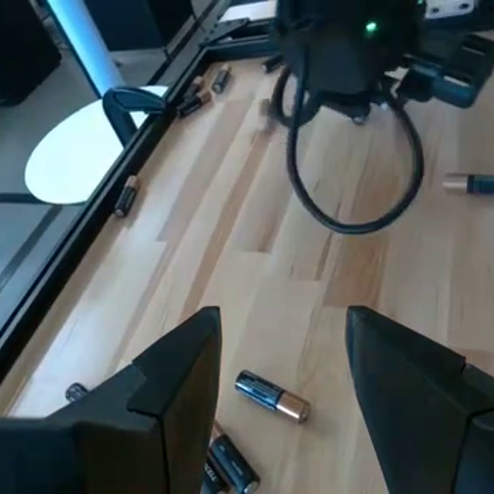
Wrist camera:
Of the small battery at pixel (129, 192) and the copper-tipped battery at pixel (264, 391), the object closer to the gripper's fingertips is the copper-tipped battery.
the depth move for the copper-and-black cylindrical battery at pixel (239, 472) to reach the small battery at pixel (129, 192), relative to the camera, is farther
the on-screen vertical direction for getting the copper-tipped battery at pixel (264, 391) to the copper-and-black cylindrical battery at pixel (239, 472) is down
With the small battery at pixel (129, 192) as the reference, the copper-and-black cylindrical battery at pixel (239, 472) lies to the right in the picture.
